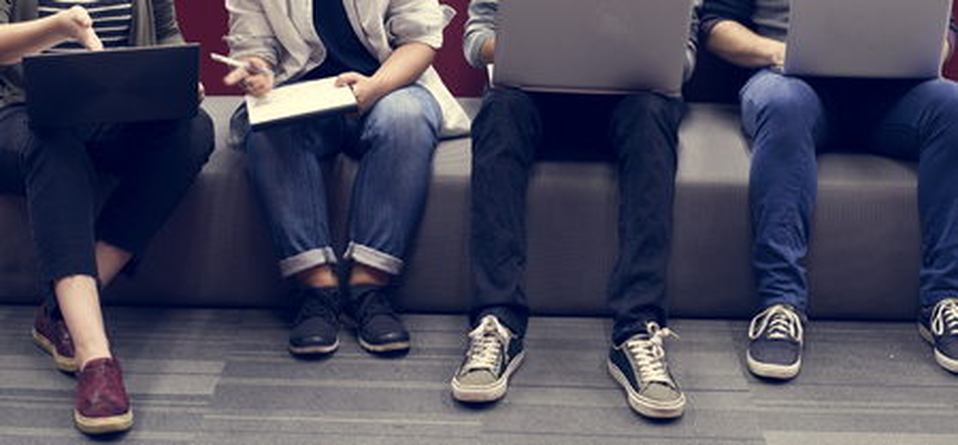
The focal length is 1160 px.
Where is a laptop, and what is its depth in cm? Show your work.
Position in the image: (111, 86)
Opposite edges: (26, 92), (199, 79)
Span in the image = sqrt((199 - 26)**2 + (92 - 79)**2) = 173 px
Actual span ~ 31.2 cm
Distance = focal length * actual span / span in the image = 1160 * 31.2 / 173 = 209.2 cm
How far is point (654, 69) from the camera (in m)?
2.277
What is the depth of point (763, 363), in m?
2.252
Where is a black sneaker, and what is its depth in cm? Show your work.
Position in the image: (648, 375)
Opposite edges: (631, 339), (667, 418)
Span in the image = sqrt((667 - 631)**2 + (418 - 339)**2) = 87 px
Actual span ~ 16.1 cm
Distance = focal length * actual span / span in the image = 1160 * 16.1 / 87 = 214.7 cm
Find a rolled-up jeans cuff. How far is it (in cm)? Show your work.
Position in the image: (307, 260)
Opposite edges: (279, 269), (335, 254)
Span in the image = sqrt((335 - 279)**2 + (269 - 254)**2) = 58 px
Actual span ~ 11.6 cm
Distance = focal length * actual span / span in the image = 1160 * 11.6 / 58 = 232.0 cm
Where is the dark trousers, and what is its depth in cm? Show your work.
Position in the image: (637, 194)
Opposite edges: (522, 335), (597, 96)
Span in the image = sqrt((597 - 522)**2 + (335 - 96)**2) = 250 px
Actual span ~ 49.2 cm
Distance = focal length * actual span / span in the image = 1160 * 49.2 / 250 = 228.3 cm
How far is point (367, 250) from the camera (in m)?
2.373
